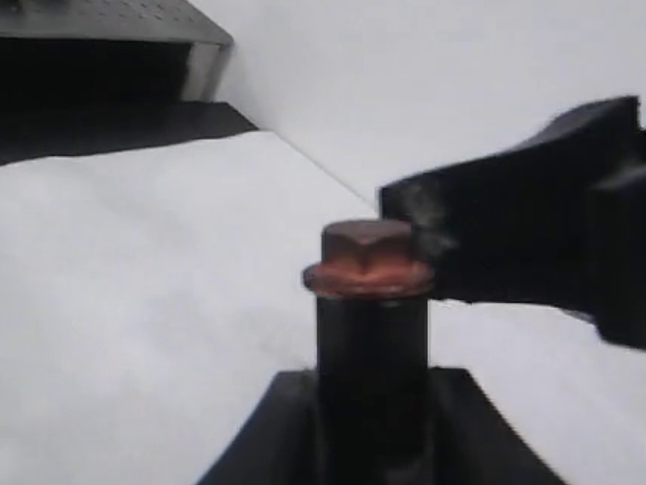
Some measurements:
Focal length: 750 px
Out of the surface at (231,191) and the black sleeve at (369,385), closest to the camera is the black sleeve at (369,385).
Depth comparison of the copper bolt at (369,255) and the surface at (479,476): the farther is the copper bolt at (369,255).
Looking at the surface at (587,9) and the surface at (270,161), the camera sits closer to the surface at (587,9).
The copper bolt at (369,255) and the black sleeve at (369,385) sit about 1.8 centimeters from each other.
